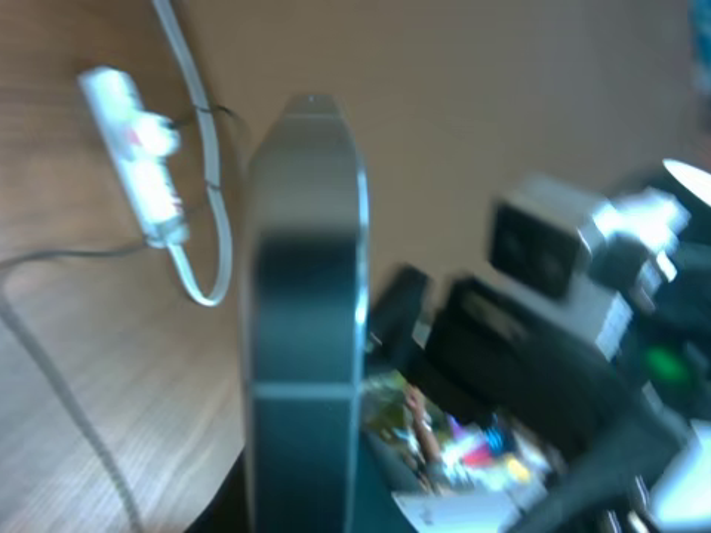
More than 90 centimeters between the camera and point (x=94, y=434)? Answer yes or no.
no
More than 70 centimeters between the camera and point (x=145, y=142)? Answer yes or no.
no
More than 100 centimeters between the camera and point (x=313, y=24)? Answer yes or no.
no
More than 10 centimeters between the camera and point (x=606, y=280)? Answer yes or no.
yes
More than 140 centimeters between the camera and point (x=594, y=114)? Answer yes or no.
no
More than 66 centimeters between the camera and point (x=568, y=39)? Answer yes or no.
yes
